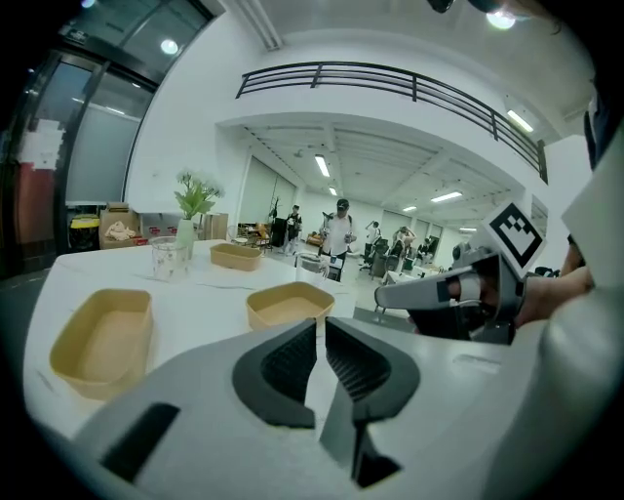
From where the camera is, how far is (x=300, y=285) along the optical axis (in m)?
0.35

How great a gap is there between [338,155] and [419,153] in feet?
5.80

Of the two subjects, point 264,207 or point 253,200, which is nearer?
point 253,200

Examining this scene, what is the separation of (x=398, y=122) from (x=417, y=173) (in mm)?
1757

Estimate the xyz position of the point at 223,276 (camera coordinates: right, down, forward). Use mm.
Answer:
(-255, 84, 361)

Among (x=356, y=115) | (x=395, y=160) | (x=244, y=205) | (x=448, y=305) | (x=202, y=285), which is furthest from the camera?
(x=244, y=205)

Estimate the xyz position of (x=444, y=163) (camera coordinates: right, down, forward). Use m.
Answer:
(2.338, -1.522, 1.983)

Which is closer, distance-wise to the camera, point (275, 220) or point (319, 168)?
point (319, 168)

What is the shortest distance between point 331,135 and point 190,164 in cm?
249.2

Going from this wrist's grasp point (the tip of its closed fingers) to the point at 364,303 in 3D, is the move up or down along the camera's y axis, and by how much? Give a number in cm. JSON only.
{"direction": "down", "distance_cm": 97.3}

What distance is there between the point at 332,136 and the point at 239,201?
2.53m

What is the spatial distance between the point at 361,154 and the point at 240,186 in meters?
2.89

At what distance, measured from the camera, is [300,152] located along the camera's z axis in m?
2.89

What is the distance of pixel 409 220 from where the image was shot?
469.4cm

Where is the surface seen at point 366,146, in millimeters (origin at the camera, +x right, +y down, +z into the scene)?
(987, -1989, 2541)

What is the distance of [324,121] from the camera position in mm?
1884

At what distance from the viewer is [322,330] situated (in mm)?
253

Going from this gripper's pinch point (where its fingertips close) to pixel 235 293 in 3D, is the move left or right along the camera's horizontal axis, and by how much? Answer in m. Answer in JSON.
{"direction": "left", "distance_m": 0.195}

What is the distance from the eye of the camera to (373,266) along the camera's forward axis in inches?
161.14

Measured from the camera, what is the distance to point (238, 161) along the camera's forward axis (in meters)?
2.85

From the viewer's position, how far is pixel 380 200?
468.2 cm

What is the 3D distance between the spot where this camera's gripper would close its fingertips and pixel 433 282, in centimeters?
10.8

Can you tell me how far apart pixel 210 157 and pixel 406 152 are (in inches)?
144.51

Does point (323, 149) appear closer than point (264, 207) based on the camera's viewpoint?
Yes

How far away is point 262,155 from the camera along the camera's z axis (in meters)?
3.52

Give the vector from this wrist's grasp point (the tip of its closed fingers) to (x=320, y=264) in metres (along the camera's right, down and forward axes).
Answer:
(0.001, -0.008, 0.266)

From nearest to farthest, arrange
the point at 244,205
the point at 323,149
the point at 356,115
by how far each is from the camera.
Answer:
the point at 356,115 < the point at 323,149 < the point at 244,205
